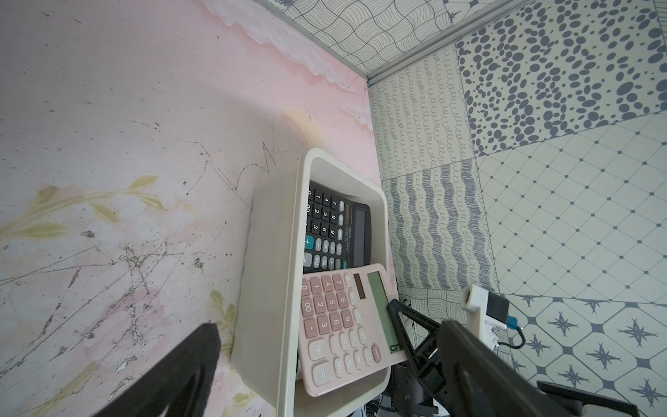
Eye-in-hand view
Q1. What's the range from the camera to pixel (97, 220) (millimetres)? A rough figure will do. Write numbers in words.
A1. Two hundred thirty-eight millimetres

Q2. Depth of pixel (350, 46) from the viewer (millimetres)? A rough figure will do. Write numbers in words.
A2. Six hundred seventy-four millimetres

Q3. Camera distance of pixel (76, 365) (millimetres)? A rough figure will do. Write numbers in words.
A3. Two hundred fifteen millimetres

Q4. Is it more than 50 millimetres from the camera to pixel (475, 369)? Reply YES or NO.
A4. YES

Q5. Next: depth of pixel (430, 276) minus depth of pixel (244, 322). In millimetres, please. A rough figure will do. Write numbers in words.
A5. Four hundred forty-three millimetres

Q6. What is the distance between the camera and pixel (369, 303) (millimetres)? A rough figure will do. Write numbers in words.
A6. Three hundred nineteen millimetres

